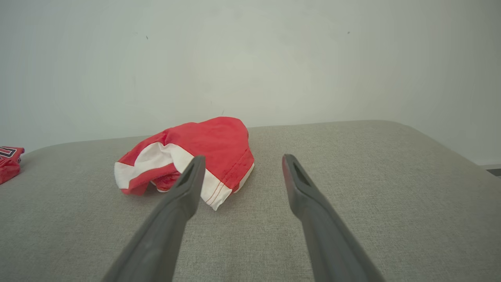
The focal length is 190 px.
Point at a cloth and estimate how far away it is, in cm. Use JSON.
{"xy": [214, 138], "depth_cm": 27.0}
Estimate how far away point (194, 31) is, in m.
0.53
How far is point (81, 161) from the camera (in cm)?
38.7
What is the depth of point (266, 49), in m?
0.54
